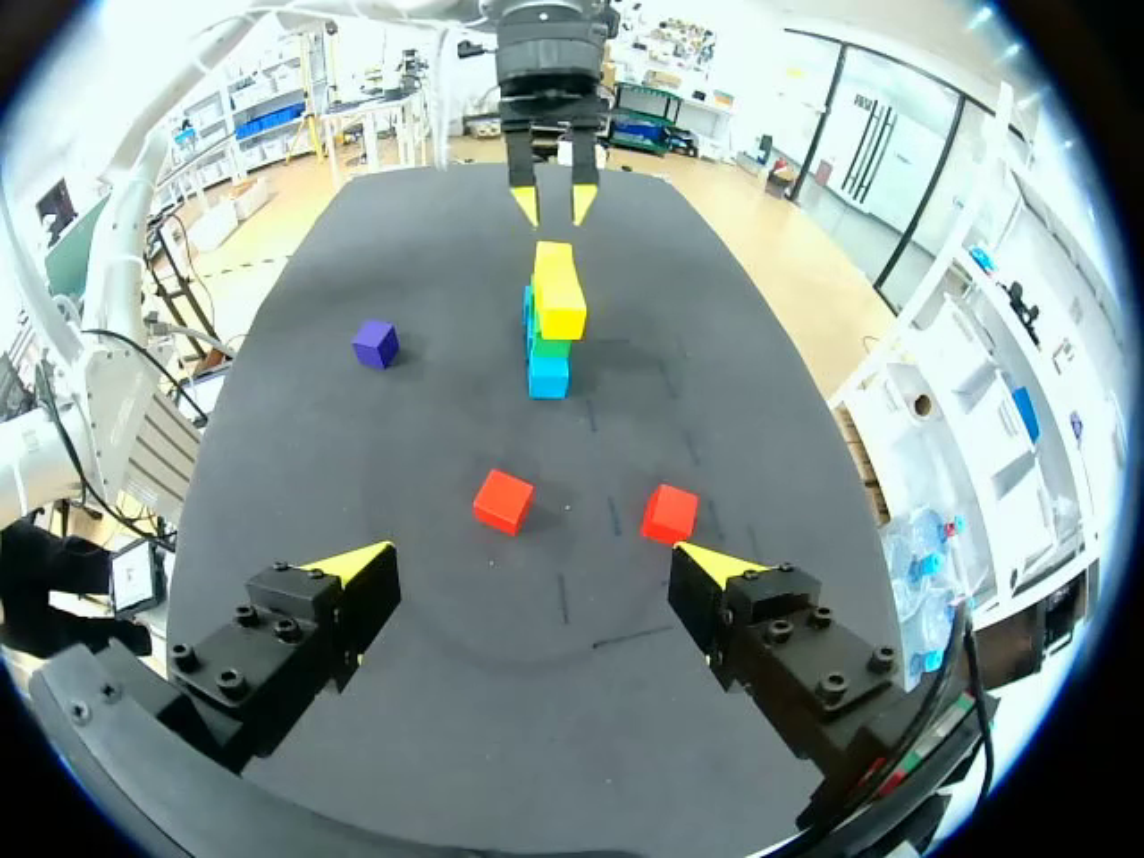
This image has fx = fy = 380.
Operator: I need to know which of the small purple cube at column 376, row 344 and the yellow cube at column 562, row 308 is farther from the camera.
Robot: Looking at the small purple cube at column 376, row 344 and the yellow cube at column 562, row 308, the one further back is the small purple cube.
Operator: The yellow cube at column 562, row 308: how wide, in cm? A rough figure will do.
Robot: A grasp on the yellow cube at column 562, row 308 requires a jaw opening of about 3 centimeters.
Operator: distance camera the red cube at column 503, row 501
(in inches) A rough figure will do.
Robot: Along the camera's viewing axis, the red cube at column 503, row 501 is 9 inches out.
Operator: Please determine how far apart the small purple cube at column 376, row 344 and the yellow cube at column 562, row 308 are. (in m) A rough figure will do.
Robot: The Euclidean distance from the small purple cube at column 376, row 344 to the yellow cube at column 562, row 308 measures 0.17 meters.
